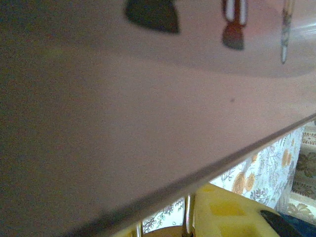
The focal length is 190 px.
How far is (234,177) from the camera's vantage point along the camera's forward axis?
23.7cm

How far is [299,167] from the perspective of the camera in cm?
53.3

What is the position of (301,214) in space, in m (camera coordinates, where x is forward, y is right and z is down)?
(0.508, 0.378, 0.256)

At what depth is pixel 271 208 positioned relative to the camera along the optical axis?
0.065 meters

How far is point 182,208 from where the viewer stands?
17.0 centimetres

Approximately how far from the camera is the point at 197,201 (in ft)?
0.230

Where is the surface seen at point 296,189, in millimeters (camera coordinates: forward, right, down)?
(526, 378, 195)

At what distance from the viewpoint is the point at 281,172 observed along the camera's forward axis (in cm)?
39.5

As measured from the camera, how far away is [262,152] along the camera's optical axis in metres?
0.298

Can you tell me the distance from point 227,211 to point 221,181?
155 mm

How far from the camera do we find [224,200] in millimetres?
71

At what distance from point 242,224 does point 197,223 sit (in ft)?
0.045

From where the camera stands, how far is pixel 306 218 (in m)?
0.499

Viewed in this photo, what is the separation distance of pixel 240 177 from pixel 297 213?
415mm

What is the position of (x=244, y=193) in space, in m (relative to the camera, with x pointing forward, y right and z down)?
(0.267, 0.118, 0.104)
